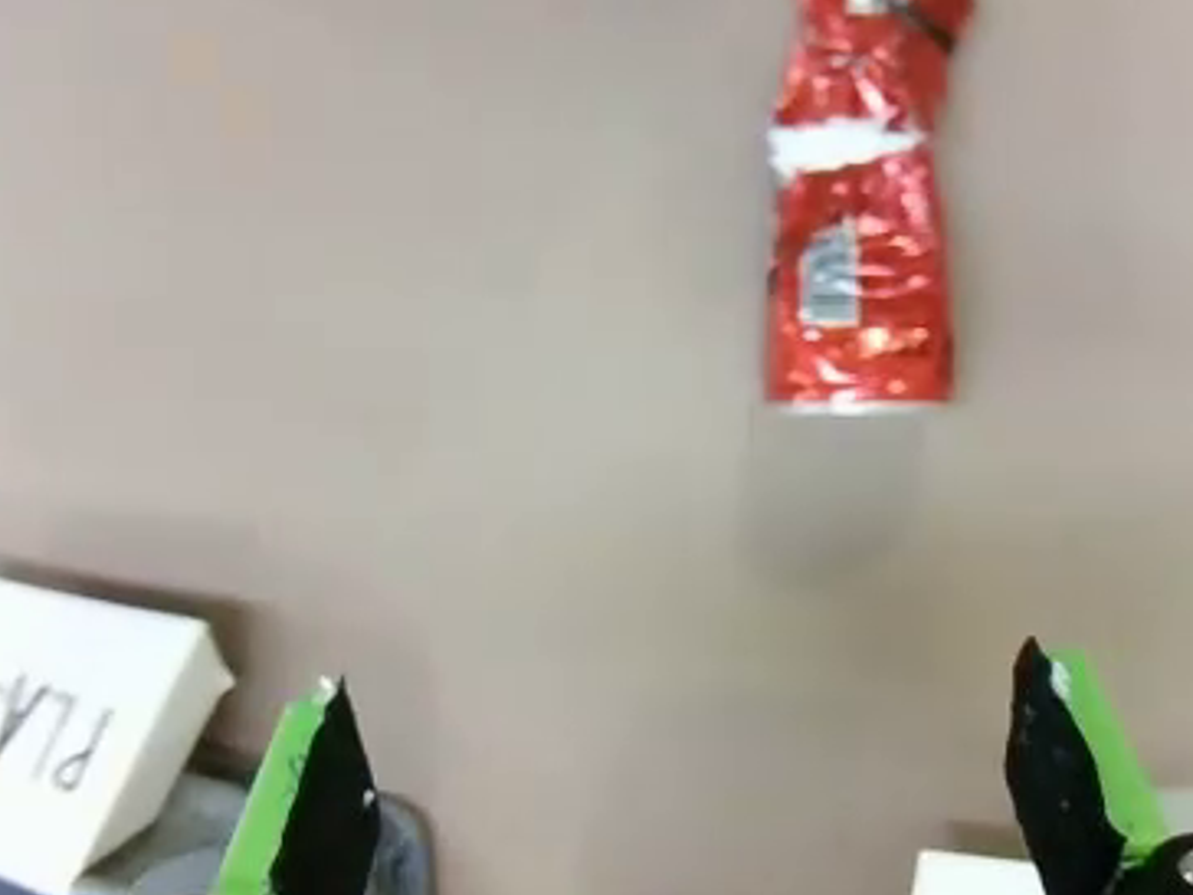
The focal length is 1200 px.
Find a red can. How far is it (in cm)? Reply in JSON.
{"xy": [860, 208], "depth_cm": 29.3}
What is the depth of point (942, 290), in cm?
29.5
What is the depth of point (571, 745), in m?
0.36
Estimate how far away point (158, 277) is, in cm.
38.6
